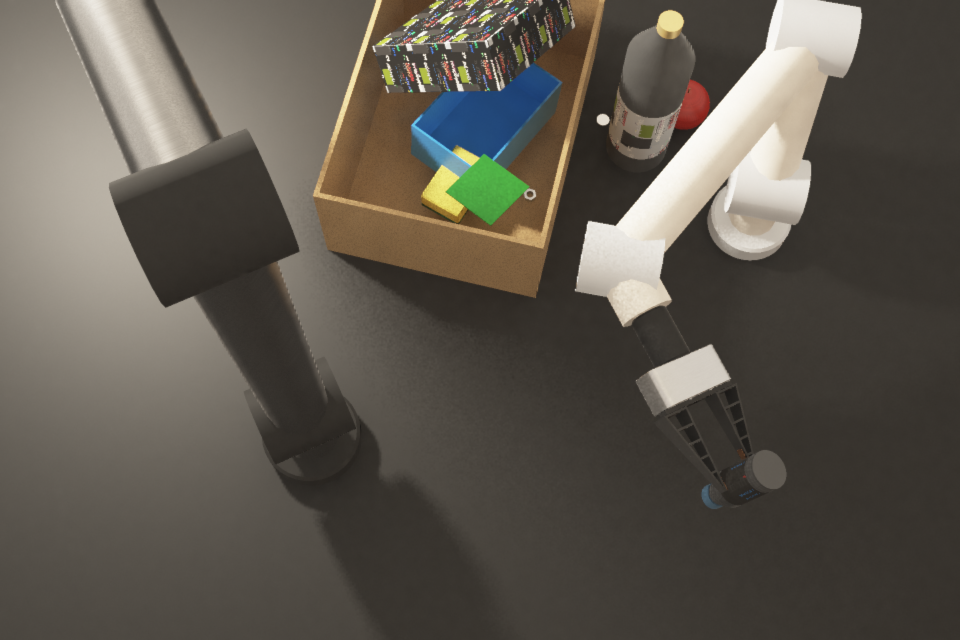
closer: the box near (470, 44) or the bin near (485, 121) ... The box.
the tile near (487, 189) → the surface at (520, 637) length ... 58 centimetres.
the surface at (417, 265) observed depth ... 163 centimetres.
